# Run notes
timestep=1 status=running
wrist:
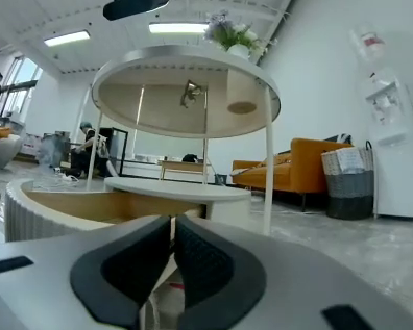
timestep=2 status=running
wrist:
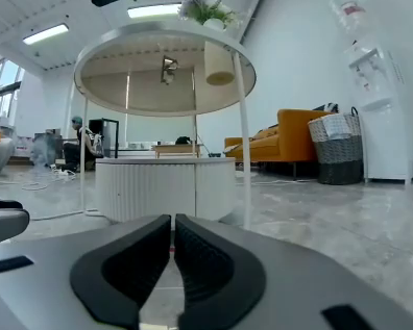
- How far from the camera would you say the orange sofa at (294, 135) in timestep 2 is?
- 3.8 feet
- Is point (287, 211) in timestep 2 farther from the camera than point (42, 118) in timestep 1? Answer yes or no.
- No
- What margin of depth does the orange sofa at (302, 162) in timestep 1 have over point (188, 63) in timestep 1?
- 2.9 feet
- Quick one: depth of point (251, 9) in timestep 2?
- 6.3 feet
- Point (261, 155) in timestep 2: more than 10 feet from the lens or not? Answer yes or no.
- No
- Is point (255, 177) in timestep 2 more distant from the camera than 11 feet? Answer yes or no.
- No
